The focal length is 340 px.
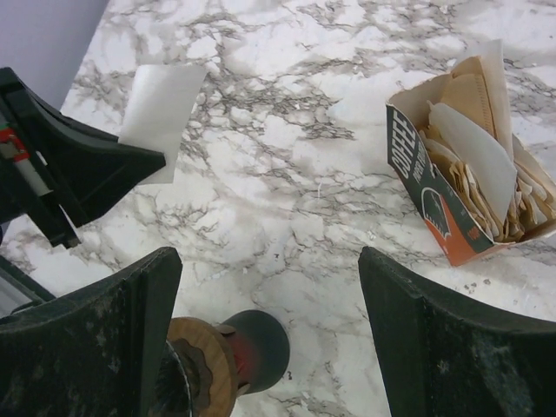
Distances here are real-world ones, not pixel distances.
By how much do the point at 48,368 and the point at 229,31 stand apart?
1.783ft

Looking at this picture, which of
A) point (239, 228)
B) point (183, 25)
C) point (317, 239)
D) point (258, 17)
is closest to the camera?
point (317, 239)

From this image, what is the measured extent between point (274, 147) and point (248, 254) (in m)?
0.14

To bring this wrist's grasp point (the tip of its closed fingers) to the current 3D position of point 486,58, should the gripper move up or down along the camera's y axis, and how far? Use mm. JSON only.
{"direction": "up", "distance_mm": 106}

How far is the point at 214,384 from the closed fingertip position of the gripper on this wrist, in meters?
0.17

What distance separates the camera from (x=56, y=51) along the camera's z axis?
638 millimetres

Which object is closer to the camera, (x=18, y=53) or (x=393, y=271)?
(x=393, y=271)

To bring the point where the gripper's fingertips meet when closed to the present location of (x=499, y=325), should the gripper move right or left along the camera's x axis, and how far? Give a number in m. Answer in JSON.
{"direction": "right", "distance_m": 0.046}

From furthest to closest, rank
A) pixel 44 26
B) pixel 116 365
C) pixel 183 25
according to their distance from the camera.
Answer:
pixel 44 26 → pixel 183 25 → pixel 116 365

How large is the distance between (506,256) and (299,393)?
260 millimetres

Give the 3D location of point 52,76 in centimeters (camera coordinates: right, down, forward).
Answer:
(-43.8, -25.9, 64.6)

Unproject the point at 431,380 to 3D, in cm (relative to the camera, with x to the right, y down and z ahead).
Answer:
(3.5, 3.9, 7.7)

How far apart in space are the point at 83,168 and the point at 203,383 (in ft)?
0.57

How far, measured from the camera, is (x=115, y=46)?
0.61m

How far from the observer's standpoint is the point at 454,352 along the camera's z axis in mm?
67

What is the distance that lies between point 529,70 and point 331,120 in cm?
21.4

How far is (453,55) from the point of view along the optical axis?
387mm

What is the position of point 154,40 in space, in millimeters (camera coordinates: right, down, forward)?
(-215, -290, 573)

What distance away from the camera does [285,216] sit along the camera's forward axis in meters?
0.42

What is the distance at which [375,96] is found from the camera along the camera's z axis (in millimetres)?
411

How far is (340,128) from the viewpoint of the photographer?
16.51 inches

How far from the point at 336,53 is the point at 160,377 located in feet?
1.35

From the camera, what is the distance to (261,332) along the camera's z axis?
36.6 cm

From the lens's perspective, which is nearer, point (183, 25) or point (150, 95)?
point (150, 95)

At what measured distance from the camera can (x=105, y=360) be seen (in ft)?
0.28

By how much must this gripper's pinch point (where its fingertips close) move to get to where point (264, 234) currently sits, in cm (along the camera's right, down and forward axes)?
(-1.4, 1.1, 28.0)

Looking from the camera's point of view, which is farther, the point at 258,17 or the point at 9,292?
the point at 9,292
